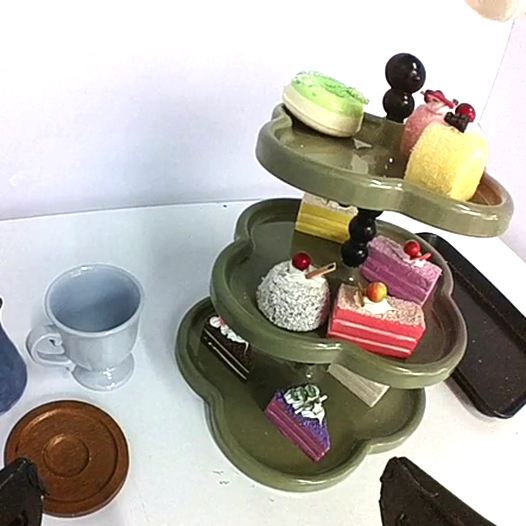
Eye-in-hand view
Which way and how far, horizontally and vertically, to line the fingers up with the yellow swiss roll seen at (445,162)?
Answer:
Approximately 5.3in right and 2.4in up.
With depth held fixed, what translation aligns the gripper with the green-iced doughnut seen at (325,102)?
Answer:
Needs 3.2in right and 3.5in up to point at the green-iced doughnut seen at (325,102).
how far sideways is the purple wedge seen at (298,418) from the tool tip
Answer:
It comes to 3.0in right.
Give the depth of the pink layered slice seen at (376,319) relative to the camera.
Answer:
Roughly 10.2in.
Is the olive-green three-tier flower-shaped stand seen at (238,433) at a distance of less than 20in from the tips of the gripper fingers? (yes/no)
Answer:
Yes
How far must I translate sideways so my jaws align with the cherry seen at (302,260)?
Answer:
2.5in right, roughly.
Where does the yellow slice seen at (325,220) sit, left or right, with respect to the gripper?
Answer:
I'd say right.
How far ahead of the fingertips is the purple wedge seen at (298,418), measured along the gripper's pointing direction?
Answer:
Approximately 7.6in.
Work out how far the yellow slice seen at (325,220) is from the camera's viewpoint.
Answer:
Close to 14.7in.
